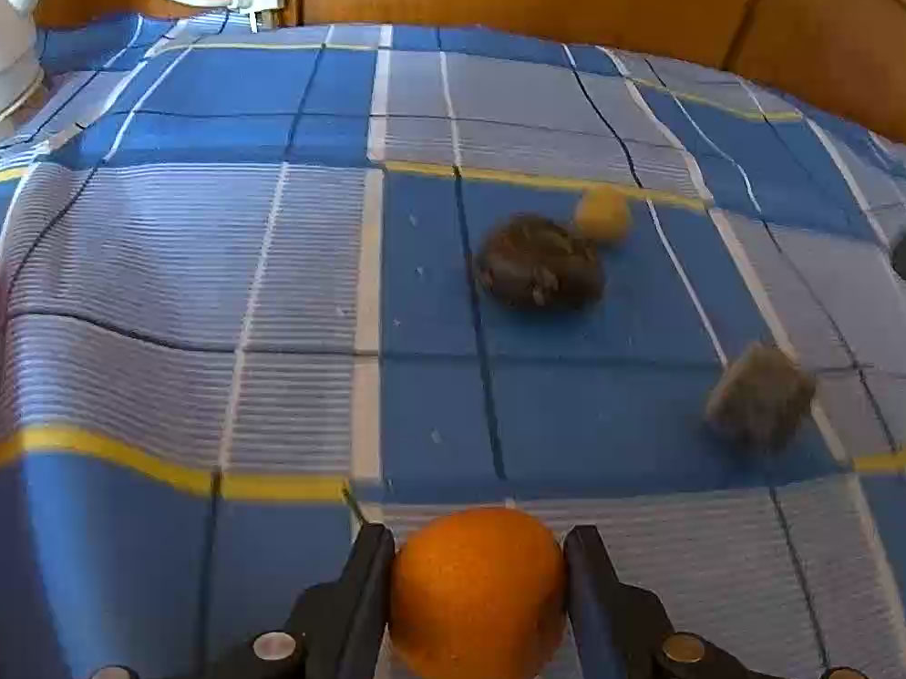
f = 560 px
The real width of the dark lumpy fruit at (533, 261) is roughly 44 millimeters.
